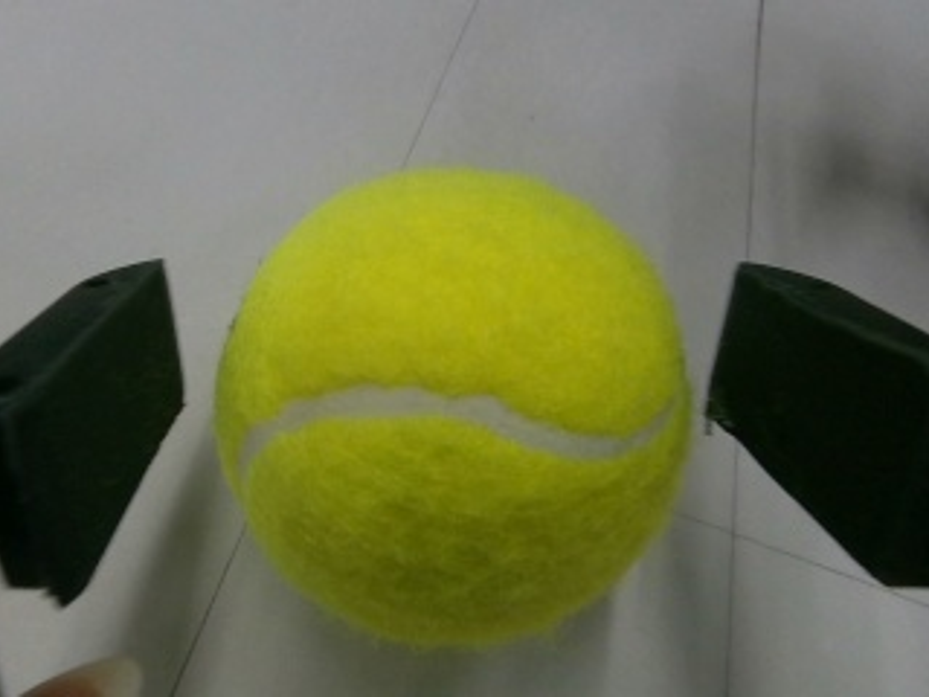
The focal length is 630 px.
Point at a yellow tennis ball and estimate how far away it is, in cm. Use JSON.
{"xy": [454, 410], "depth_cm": 6.3}
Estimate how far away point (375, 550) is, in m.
0.07
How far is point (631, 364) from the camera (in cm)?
7.0
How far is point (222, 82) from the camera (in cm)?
16.5
